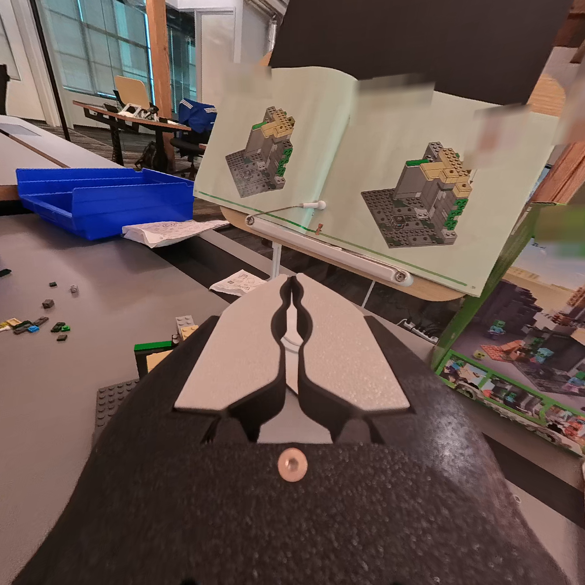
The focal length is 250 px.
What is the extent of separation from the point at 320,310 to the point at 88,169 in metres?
0.793

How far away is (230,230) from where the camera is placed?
2600 millimetres

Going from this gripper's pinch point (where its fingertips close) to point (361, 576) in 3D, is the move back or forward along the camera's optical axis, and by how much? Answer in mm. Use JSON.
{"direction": "back", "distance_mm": 107}

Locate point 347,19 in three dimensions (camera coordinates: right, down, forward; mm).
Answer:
(62, -307, 276)

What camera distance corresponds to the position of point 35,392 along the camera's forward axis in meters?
0.254

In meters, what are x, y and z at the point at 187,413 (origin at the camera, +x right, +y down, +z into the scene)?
(-0.027, 0.031, 0.063)

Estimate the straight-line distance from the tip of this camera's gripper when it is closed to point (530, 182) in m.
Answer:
0.258

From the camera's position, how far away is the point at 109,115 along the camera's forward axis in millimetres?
2748

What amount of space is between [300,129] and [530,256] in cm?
30.2

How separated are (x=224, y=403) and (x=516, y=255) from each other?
0.370m

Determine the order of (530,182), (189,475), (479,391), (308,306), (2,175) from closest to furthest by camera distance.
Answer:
(189,475) → (308,306) → (530,182) → (479,391) → (2,175)

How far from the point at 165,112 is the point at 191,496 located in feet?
16.399

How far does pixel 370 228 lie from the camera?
0.882ft

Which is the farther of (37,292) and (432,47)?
(37,292)

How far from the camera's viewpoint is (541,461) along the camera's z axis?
0.302 meters

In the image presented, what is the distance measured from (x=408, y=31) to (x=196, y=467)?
0.397m

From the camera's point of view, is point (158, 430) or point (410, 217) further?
point (410, 217)

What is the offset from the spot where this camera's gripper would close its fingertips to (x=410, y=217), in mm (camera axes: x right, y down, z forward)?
(124, -70, 113)

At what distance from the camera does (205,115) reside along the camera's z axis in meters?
3.697

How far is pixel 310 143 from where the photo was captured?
28.0cm

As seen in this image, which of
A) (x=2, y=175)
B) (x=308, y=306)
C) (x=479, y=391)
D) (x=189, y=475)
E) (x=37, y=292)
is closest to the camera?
(x=189, y=475)

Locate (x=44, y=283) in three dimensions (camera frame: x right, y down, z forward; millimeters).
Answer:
(-394, -14, 390)

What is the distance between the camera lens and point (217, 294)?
453 mm

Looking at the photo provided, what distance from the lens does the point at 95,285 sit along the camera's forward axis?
409mm

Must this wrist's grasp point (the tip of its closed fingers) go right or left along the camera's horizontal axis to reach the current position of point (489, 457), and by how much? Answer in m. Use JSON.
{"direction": "right", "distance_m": 0.043}

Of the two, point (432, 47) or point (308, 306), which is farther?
point (432, 47)

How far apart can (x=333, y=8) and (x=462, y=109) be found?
0.634 ft
